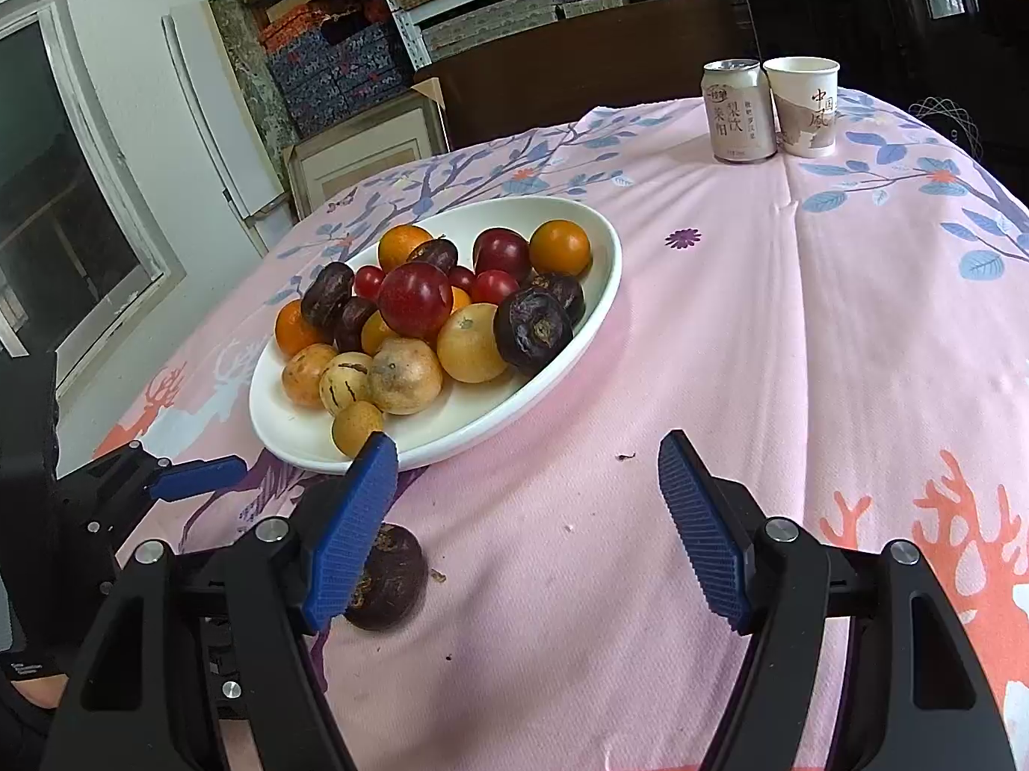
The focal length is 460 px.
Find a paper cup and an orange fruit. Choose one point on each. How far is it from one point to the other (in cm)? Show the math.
Paper cup: pixel (802, 82), depth ≈ 29.6 cm
Orange fruit: pixel (400, 240), depth ≈ 33.0 cm
Offset across the image ≈ 35.1 cm
Depth offset = 33.0 − 29.6 = 3.4 cm
Distance = √(offset across the image² + depth offset²) = √(35.1² + 3.4²) = 35.3 cm
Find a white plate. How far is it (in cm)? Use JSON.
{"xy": [292, 439], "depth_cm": 23.3}
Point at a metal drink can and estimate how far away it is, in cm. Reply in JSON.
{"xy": [736, 92], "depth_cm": 33.2}
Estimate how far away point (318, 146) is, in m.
1.341
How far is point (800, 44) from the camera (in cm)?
77.5
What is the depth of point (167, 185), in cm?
104.1
